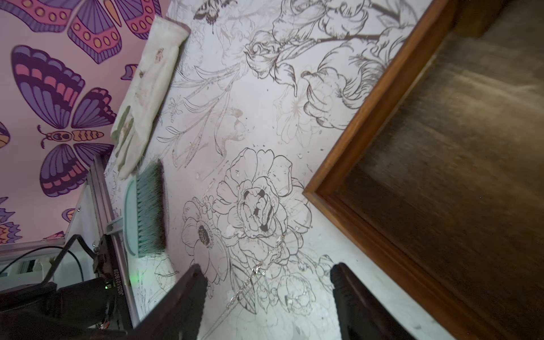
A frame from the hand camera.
the green-bristled brush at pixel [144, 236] along-axis offset from the fingertips (cm)	14
required lateral move for the green-bristled brush	left
